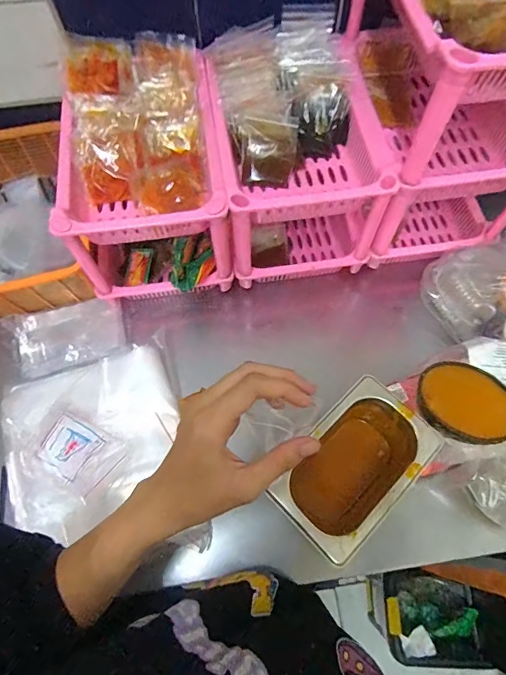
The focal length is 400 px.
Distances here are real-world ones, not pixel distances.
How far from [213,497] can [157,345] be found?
0.342 m

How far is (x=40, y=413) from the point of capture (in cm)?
52.4

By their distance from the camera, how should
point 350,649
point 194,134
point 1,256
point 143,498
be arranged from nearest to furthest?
point 143,498 → point 350,649 → point 194,134 → point 1,256

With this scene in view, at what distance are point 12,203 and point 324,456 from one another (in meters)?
0.595

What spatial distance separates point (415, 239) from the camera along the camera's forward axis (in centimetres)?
66.9

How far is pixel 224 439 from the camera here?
0.842ft

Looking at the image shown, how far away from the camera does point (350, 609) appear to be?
46.10 inches

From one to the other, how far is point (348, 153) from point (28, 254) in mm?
494

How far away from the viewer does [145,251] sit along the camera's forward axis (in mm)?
626

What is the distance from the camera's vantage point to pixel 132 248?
0.649 m

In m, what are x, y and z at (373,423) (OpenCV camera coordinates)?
(0.145, 0.104, 0.480)

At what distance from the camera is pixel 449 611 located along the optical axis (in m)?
0.967

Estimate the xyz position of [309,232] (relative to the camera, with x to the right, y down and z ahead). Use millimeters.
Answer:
(94, -176, 670)

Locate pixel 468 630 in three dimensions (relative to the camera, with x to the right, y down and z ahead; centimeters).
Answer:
(50.2, 68.1, 92.3)

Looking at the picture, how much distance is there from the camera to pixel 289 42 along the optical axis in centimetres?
54.7

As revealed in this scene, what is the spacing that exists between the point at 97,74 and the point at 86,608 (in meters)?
0.601

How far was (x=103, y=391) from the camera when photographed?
534mm

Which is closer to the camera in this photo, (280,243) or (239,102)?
(239,102)

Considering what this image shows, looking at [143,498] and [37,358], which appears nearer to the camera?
[143,498]

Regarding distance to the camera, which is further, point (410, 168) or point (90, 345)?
point (90, 345)

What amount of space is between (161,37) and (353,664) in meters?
0.804

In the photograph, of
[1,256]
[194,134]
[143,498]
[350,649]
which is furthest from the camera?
[1,256]

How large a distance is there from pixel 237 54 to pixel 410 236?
380 millimetres
